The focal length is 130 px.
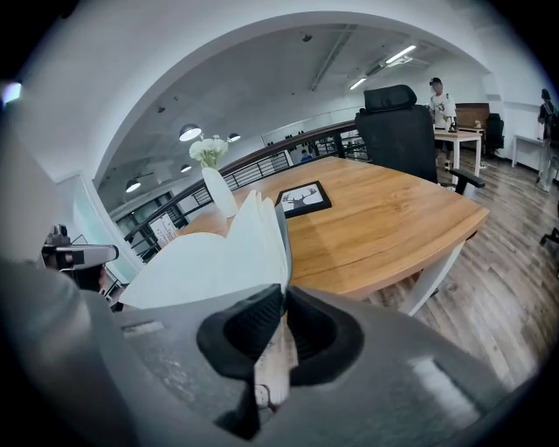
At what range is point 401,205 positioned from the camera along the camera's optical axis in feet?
0.68

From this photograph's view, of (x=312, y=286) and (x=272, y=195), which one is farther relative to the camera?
(x=272, y=195)

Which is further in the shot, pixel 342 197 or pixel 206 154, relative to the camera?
pixel 206 154

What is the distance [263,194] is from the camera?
2.012ft

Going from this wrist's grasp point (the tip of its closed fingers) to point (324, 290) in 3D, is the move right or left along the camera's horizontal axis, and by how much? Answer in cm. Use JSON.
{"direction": "right", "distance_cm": 5.7}

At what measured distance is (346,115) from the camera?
4.55 m

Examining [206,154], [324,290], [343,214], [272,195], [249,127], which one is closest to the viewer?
[324,290]

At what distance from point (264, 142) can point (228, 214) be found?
6376 millimetres

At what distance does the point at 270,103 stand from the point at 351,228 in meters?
6.06

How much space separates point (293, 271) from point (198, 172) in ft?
23.32

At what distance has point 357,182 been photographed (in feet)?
1.20

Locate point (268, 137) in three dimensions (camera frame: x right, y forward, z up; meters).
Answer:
(-0.624, 5.558, 3.850)

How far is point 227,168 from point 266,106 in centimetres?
510.0

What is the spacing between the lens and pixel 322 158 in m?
0.99

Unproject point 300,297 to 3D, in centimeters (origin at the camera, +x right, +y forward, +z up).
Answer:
(1.3, 8.7, -5.6)

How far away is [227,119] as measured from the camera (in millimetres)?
4087

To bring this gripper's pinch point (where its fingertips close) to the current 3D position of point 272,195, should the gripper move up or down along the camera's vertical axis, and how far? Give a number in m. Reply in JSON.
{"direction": "up", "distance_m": 0.157}

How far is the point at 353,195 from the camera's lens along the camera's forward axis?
30.9 centimetres

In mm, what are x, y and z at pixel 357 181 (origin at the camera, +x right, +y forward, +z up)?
(238, 373, 122)

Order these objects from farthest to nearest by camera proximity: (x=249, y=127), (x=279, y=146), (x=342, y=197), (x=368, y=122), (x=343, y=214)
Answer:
(x=249, y=127) > (x=279, y=146) > (x=368, y=122) > (x=342, y=197) > (x=343, y=214)

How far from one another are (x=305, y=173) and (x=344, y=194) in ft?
1.35

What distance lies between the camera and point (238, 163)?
3.548 ft

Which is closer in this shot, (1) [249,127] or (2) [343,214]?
(2) [343,214]

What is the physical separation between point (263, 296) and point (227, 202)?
0.45 meters

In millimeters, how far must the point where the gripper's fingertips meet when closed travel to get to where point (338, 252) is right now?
118

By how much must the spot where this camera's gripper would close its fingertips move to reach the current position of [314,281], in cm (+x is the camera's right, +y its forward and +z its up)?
(4.9, 5.0, -2.6)

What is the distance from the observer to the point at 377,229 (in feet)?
0.61
